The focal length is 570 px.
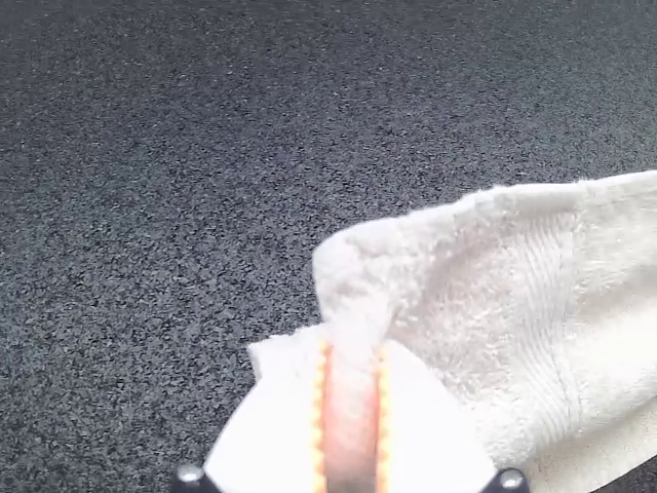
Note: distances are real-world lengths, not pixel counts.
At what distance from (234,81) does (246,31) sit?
4.7 centimetres

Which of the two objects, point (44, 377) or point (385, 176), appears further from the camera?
point (385, 176)

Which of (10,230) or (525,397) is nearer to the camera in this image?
(525,397)

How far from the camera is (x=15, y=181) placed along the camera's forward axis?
8.81 inches

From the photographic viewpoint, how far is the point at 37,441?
16.9 cm

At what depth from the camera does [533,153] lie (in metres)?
0.288

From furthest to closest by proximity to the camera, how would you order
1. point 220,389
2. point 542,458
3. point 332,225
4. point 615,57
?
point 615,57
point 332,225
point 220,389
point 542,458

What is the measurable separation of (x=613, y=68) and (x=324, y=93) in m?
0.227

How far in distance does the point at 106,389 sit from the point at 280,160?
13.0 cm

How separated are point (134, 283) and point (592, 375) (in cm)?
17.9

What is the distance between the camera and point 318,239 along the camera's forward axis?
23.6 cm

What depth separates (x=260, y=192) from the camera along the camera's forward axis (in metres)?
0.243

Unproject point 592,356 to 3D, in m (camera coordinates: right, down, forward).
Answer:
(0.086, 0.037, 0.189)

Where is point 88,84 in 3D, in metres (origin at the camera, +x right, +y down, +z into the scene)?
(-0.147, -0.093, 0.262)

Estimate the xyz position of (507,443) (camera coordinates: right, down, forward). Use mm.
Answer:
(49, 61, 171)

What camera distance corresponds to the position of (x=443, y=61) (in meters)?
0.316

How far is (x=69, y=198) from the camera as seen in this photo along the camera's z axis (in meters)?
0.224

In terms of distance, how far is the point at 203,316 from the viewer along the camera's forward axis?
8.25 inches

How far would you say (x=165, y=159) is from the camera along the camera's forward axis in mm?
244

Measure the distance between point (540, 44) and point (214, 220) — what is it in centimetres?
25.8

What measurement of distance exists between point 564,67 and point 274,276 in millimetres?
250

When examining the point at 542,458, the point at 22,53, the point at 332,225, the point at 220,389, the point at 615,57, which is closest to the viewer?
the point at 542,458

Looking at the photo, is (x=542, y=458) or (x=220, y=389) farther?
(x=220, y=389)
